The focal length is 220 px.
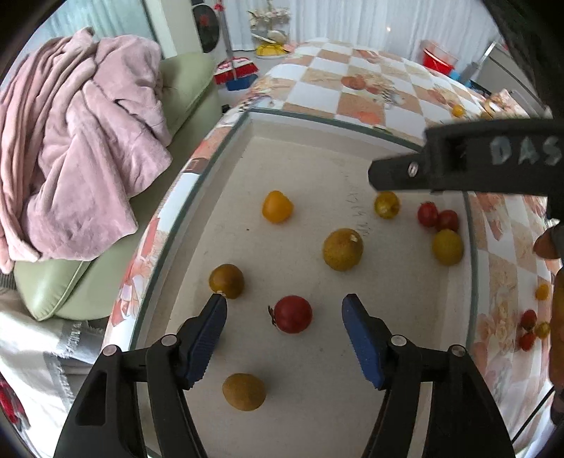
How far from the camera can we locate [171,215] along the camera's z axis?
171 mm

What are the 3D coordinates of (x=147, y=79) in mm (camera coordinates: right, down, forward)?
(-305, -362, 313)

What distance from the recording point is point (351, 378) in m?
0.117

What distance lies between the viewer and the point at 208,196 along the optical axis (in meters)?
0.158

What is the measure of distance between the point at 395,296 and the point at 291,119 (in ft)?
0.555

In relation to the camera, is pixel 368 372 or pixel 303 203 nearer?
pixel 368 372

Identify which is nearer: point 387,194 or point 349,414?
point 349,414

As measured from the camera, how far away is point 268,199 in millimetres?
150

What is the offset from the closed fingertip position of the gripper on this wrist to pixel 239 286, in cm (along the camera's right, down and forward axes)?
(-2.7, -0.6, 0.1)

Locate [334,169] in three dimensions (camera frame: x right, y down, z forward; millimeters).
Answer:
(45, -63, 181)

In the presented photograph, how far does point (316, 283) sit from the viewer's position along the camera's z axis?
143 millimetres

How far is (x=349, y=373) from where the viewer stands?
11.8 centimetres

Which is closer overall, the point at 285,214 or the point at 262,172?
the point at 285,214

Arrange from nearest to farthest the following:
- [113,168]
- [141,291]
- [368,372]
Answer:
1. [368,372]
2. [141,291]
3. [113,168]

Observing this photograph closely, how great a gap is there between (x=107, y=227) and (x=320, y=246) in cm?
44.6

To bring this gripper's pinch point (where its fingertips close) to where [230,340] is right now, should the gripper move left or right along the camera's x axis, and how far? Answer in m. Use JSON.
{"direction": "left", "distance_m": 0.035}

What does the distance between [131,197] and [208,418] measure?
460mm

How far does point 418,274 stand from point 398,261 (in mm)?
20

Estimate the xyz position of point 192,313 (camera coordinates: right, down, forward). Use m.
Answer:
(-0.065, 0.052, 0.138)

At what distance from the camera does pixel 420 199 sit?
0.168m

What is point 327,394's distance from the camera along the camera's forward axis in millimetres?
113

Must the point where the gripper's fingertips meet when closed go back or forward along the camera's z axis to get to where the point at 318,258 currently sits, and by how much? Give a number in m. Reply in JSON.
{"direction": "forward", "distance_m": 0.019}

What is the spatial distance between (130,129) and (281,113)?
0.346m

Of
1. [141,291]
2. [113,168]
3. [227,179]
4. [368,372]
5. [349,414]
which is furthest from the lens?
[113,168]

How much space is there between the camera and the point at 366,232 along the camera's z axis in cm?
15.6

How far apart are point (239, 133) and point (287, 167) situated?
0.174 ft

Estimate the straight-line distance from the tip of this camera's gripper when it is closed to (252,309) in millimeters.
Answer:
24
